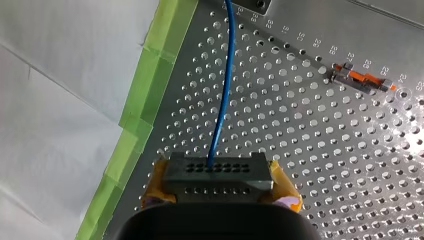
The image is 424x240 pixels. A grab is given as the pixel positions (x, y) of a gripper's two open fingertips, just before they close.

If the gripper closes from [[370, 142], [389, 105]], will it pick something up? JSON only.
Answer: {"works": false, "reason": "misses"}

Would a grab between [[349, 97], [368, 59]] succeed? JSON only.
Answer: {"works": true}

